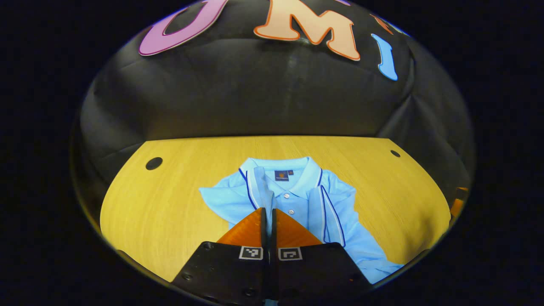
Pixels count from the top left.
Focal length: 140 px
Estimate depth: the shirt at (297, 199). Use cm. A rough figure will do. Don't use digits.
Twenty-one centimetres

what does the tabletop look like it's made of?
It looks like light wood or a wood-effect laminate.

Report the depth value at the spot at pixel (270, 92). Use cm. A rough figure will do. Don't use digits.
Thirty-one centimetres

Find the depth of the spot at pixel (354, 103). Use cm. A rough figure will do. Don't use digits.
Thirty-five centimetres

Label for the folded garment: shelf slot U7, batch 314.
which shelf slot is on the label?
Slot U7

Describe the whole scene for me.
A wide fisheye view looks across a table with a light blue collared shirt lying on it. Black gripper jaws with orange parts and square markers reach in from the bottom. Behind the table is a dark backdrop with large colourful letters on it.

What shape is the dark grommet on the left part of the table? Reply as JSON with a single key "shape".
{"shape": "round"}

